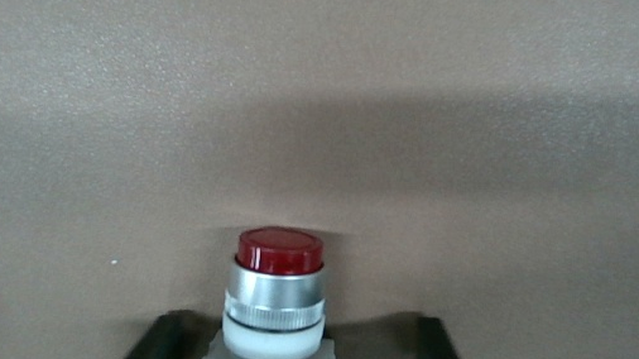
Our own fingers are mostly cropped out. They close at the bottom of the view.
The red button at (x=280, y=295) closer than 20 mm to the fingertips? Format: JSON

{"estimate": false}

